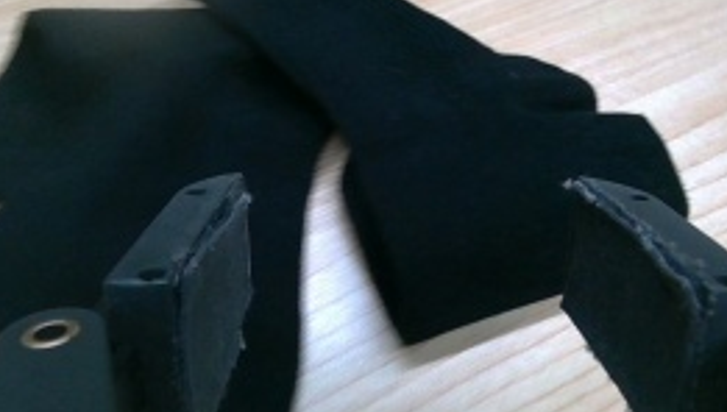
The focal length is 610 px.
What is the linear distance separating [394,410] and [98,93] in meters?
0.13

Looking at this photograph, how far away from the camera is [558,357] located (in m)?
0.16

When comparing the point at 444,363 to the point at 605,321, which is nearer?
the point at 605,321

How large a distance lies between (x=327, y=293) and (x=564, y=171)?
0.08m

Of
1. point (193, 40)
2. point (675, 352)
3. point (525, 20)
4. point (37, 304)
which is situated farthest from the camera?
point (525, 20)

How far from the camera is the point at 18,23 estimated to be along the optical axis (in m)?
0.21

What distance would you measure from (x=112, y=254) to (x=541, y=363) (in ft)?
0.39

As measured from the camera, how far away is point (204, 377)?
78 mm

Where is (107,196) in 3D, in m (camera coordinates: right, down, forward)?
(-0.074, -0.003, 0.172)

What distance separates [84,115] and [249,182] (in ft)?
0.19

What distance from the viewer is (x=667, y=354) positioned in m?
0.08

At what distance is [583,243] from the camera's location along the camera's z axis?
97mm

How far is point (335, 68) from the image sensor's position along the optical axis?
20.0 centimetres

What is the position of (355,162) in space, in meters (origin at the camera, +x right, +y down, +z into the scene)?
(-0.003, -0.013, 0.181)

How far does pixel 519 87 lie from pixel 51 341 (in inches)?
6.73

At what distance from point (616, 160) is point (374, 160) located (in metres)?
0.08

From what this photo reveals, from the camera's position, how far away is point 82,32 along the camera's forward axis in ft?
0.67

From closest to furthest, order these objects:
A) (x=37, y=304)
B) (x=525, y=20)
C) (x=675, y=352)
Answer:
(x=675, y=352)
(x=37, y=304)
(x=525, y=20)

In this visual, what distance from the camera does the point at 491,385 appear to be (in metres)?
0.15

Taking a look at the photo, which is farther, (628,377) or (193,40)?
(193,40)

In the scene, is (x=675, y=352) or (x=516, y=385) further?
(x=516, y=385)

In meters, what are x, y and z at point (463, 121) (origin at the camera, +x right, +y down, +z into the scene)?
(0.032, -0.027, 0.191)

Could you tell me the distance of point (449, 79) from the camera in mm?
202
